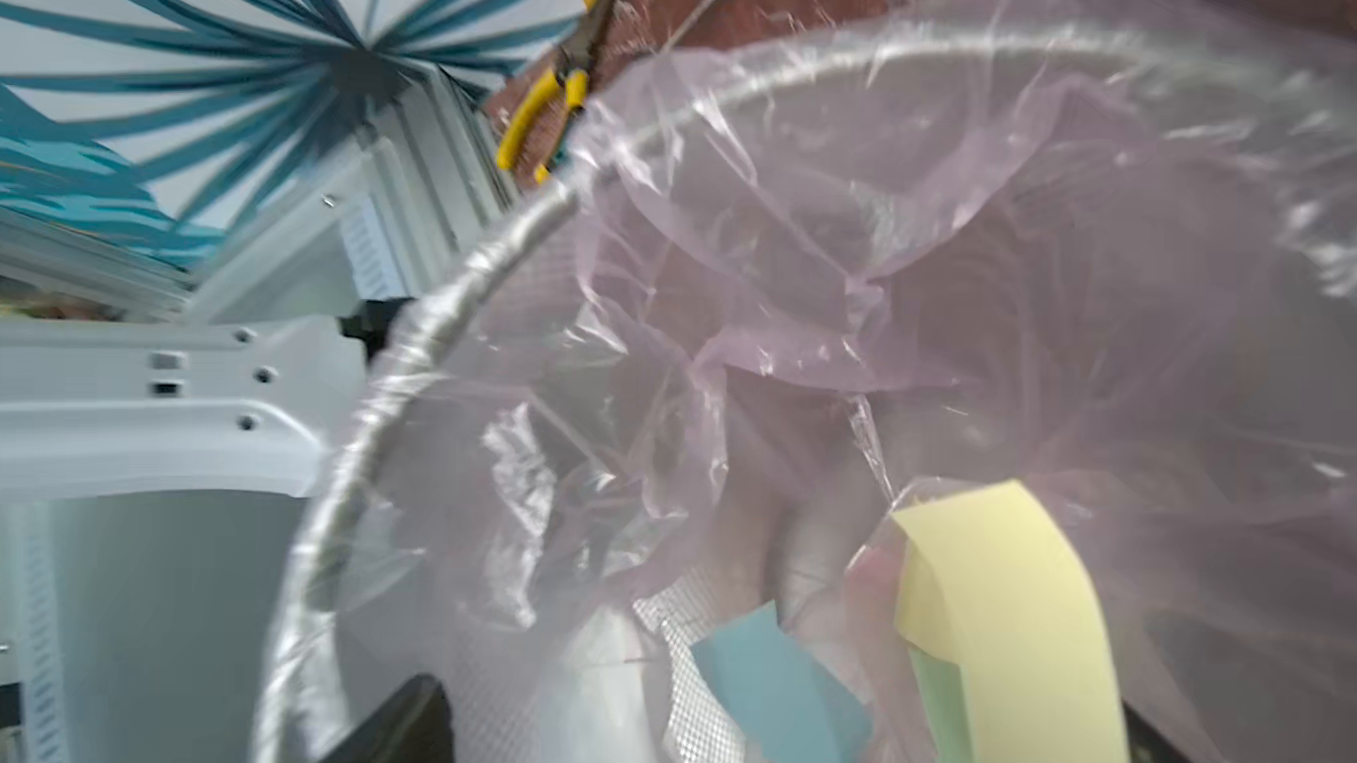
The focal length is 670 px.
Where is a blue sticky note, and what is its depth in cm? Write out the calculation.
Pixel: (785, 699)
Opposite edges: (749, 737), (826, 670)
Span in the image = √((826 − 749)² + (737 − 670)²) = 102 px
Real span ≈ 4.1 cm
Distance from the camera = focal length × real span / span in the image = 670 × 4.1 / 102 = 26.9 cm
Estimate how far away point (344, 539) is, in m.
0.132
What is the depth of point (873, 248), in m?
0.142
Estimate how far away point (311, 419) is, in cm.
26.3
